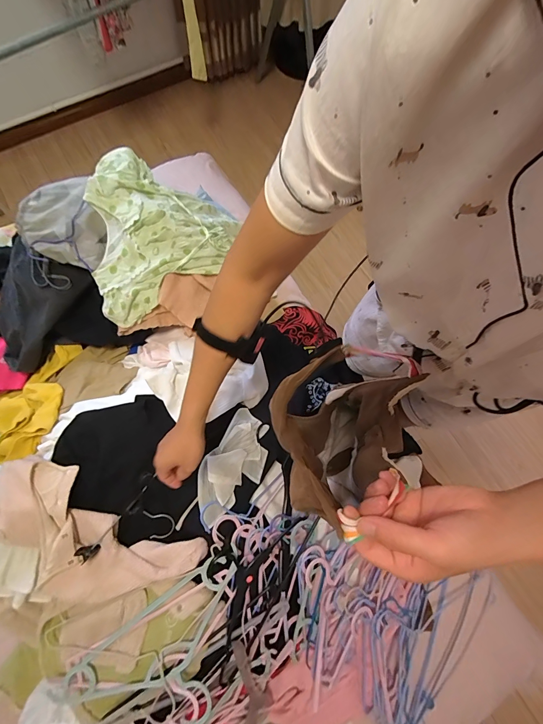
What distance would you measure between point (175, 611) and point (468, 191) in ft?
2.548

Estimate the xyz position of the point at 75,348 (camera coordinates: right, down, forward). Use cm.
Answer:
(-48.7, -3.4, 80.0)

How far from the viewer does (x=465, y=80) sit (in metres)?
0.183

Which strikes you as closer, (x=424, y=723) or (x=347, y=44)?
(x=347, y=44)

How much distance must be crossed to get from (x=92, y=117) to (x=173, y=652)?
2.420 m

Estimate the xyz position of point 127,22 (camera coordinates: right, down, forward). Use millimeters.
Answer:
(-554, -1303, 1239)

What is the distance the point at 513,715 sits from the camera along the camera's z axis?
3.526ft

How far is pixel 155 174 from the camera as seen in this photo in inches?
45.00

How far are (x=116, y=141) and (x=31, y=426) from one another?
1.890 metres

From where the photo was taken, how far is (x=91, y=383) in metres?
0.747

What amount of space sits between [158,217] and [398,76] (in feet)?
2.079

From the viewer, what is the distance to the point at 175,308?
736 mm

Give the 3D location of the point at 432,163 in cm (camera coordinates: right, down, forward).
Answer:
(11.8, -14.5, 23.6)

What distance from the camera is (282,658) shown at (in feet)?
2.167

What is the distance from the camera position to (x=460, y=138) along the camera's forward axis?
0.214 m

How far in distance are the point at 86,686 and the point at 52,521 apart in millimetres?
302

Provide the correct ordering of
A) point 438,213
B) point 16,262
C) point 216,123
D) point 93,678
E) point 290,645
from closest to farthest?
point 438,213 → point 93,678 → point 290,645 → point 16,262 → point 216,123

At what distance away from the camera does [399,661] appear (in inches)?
28.54

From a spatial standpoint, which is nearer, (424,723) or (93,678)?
(93,678)

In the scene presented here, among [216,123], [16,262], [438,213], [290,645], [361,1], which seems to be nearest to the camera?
[361,1]

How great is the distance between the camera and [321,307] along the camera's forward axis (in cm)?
126.3

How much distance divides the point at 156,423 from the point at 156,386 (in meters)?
0.078
